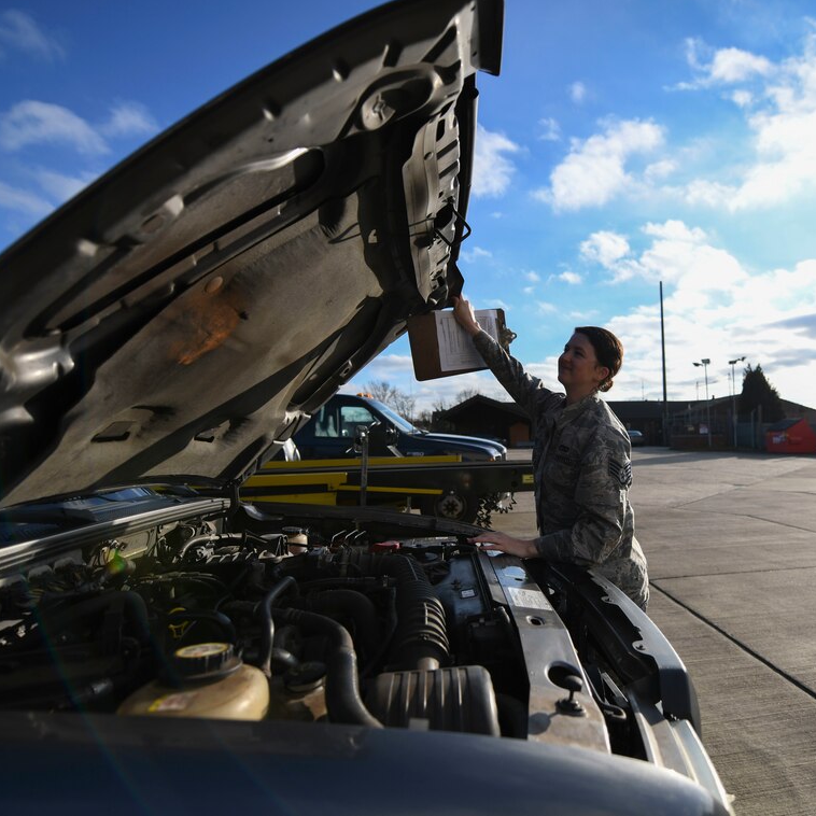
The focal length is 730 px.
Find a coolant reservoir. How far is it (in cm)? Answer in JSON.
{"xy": [205, 687], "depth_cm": 121.2}
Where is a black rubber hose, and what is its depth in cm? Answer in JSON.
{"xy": [336, 669], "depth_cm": 127.9}
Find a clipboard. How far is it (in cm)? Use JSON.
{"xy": [448, 342], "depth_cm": 226.6}
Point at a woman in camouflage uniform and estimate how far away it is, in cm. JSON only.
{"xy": [574, 458], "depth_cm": 214.2}
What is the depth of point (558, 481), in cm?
220.0
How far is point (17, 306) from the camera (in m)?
1.040
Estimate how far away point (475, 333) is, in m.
2.249
